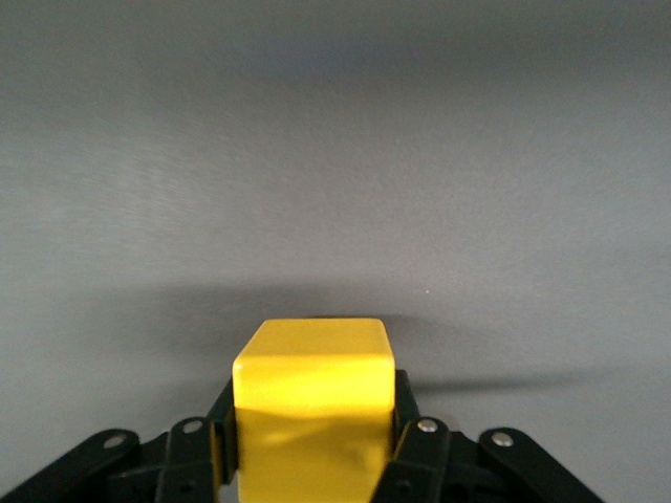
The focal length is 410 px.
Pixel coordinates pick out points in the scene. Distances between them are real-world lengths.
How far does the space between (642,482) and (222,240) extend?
0.737 feet

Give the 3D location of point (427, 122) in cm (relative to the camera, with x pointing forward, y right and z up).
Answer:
(18.1, 4.0, 5.9)

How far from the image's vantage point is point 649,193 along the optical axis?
0.178 meters

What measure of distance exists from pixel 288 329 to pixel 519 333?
107 mm

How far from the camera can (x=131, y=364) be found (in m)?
0.194

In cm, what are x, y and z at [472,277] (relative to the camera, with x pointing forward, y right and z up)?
(18.4, 6.1, -1.1)

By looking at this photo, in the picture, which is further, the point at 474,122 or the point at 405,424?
the point at 474,122

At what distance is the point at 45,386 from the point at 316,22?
216 millimetres

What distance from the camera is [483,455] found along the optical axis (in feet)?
0.349

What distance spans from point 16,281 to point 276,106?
0.496 feet

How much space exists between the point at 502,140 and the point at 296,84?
96 mm

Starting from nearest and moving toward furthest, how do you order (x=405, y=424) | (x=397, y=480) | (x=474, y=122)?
(x=397, y=480), (x=405, y=424), (x=474, y=122)

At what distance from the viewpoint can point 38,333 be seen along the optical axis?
196mm

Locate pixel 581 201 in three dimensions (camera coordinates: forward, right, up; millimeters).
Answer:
(180, 109, 23)

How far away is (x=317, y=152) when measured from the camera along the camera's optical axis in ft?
0.603

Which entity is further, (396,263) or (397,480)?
(396,263)

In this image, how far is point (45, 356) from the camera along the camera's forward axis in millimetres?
196

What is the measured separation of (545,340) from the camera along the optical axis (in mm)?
185

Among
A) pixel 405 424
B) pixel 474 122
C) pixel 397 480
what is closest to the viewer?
pixel 397 480

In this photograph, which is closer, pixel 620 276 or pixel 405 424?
pixel 405 424

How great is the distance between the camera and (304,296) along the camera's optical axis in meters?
0.188

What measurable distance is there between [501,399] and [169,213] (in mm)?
177

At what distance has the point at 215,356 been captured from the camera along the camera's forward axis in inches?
7.56
